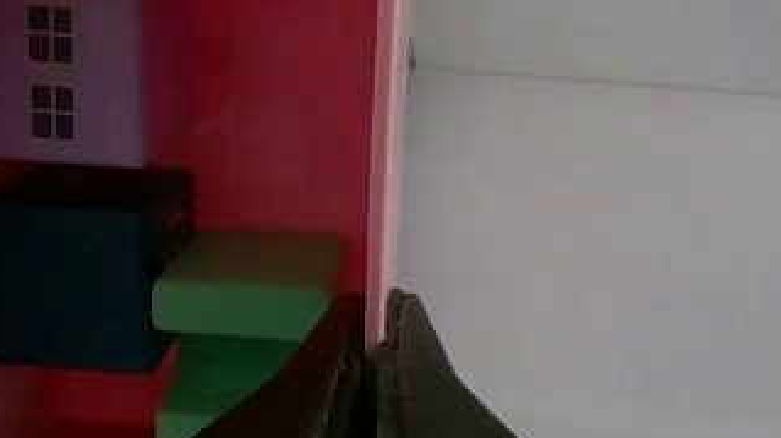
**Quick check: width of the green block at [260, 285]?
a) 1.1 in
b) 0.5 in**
a

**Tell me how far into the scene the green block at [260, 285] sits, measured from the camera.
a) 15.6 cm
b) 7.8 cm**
a

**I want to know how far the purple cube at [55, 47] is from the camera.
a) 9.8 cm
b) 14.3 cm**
b

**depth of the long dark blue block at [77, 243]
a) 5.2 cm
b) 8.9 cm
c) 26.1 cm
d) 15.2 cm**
d

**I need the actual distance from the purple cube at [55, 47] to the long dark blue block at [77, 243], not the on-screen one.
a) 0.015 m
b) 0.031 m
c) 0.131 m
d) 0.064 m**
b

